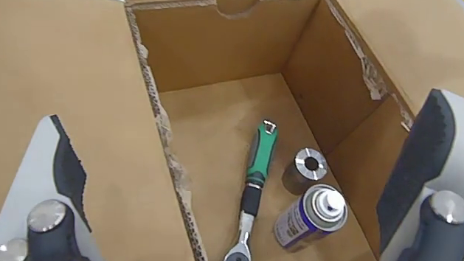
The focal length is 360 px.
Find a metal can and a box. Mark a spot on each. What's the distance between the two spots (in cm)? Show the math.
Metal can: pixel (317, 212), depth: about 31.4 cm
Box: pixel (229, 31), depth: about 41.9 cm
Gap in the image plane: about 19.2 cm
Depth gap = 41.9 - 31.4 = 10.5 cm
Total distance = sqrt(gap in the image plane^2 + depth gap^2) = sqrt(19.2^2 + 10.5^2) = 21.9 cm
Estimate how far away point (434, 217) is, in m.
0.07
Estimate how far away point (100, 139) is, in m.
0.24
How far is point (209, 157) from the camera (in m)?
0.43
